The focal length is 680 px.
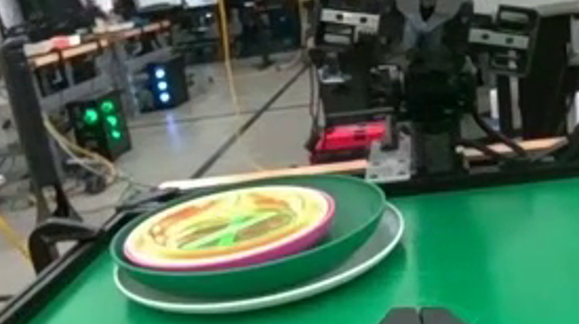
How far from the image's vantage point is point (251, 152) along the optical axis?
13.029 feet

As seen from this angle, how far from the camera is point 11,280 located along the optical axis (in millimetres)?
3263

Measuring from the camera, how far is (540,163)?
70.5 centimetres

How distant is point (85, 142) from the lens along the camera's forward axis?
184.58 inches

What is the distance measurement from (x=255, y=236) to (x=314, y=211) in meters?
0.062

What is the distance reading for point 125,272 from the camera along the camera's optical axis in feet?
1.904

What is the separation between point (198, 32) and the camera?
5540 mm

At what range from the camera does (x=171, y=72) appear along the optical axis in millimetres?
5391

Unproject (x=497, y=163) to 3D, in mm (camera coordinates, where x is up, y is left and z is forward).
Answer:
(-1, -231, 740)

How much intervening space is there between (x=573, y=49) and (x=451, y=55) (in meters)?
0.571

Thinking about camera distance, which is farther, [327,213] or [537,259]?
[327,213]

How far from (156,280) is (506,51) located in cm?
34.1

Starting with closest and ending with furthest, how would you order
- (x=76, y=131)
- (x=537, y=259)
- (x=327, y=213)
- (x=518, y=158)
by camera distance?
(x=537, y=259)
(x=327, y=213)
(x=518, y=158)
(x=76, y=131)

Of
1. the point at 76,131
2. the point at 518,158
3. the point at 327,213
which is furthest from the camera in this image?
the point at 76,131

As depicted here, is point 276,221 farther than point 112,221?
No

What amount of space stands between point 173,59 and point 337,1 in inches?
194.41

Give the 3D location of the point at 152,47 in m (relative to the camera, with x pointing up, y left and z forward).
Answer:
(0.865, 1.031, 5.483)

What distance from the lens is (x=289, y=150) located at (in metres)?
3.867

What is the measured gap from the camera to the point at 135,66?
17.441 feet

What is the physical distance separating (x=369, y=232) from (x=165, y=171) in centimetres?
358.0

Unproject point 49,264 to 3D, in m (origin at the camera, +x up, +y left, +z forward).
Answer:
(-0.110, 0.253, 0.746)

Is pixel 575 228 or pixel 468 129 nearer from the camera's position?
pixel 575 228

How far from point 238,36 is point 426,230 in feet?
16.106
